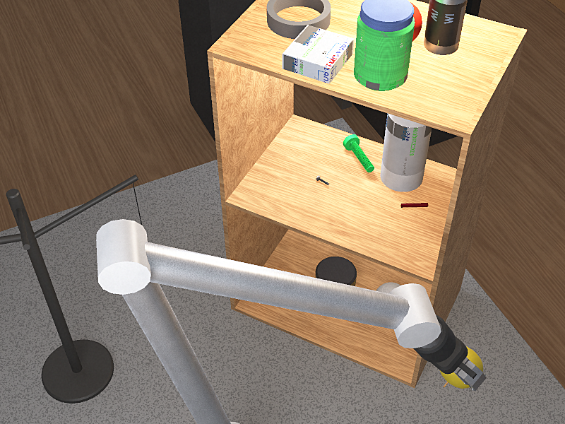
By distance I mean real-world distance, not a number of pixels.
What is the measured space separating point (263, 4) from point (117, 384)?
760mm

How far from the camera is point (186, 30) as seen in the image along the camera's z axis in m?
2.81

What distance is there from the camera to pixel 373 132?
3.00m

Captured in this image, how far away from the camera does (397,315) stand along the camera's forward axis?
1013 mm

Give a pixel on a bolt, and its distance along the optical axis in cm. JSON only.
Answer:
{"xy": [358, 152], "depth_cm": 145.0}

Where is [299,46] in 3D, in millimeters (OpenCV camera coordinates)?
(24, -232, 1128)

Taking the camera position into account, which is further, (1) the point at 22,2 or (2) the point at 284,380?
(1) the point at 22,2

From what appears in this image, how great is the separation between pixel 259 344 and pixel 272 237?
0.24m

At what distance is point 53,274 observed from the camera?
170.4 centimetres

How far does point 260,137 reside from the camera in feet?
4.73

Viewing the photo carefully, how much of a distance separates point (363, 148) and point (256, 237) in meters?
0.29

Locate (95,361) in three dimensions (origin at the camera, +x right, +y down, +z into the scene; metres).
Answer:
(-0.359, 0.287, 1.543)

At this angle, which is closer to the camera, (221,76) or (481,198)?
(221,76)

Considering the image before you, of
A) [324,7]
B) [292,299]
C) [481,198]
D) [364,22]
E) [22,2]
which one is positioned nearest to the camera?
[292,299]

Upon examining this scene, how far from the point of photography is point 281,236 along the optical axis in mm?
1746

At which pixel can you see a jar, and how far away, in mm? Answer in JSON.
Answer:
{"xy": [383, 44], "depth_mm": 1040}

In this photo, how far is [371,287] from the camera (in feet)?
5.46

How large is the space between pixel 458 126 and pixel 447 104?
1.78 inches

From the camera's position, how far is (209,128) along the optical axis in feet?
9.76
